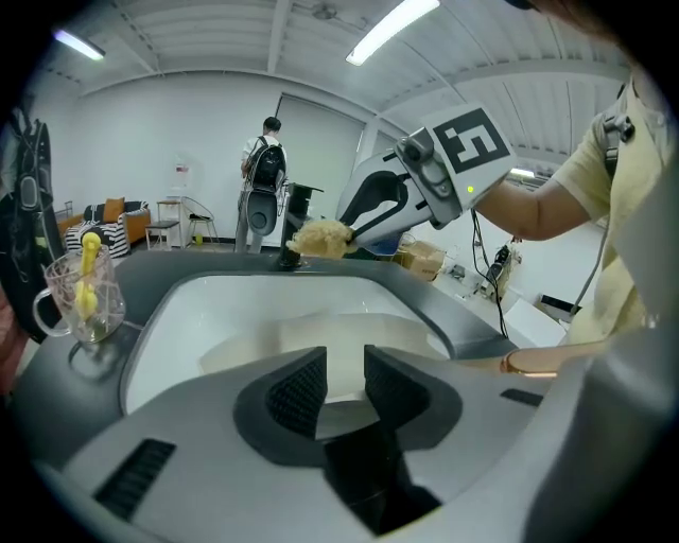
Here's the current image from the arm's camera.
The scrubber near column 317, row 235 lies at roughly 14.9 centimeters from the camera.
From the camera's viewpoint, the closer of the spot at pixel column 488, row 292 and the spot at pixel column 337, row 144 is the spot at pixel column 337, row 144.
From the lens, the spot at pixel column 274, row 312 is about 27.6 centimeters away.
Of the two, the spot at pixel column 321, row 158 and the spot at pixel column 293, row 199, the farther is the spot at pixel column 321, row 158.
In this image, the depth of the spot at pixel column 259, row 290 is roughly 29.6 centimeters.
